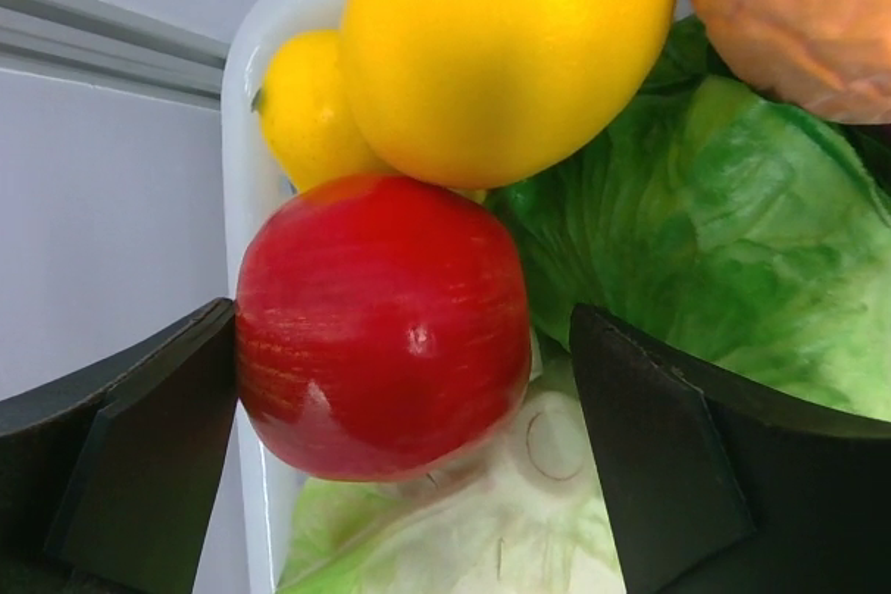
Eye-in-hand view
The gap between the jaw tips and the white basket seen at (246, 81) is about 10 centimeters.
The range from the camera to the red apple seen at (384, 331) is 11 centimeters.
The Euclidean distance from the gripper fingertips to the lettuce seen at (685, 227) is 7 centimeters.
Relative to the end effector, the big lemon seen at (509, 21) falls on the right.
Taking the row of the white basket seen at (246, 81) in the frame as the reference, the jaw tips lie below it.
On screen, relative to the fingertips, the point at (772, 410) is lower.
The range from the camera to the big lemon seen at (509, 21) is 10 centimeters.
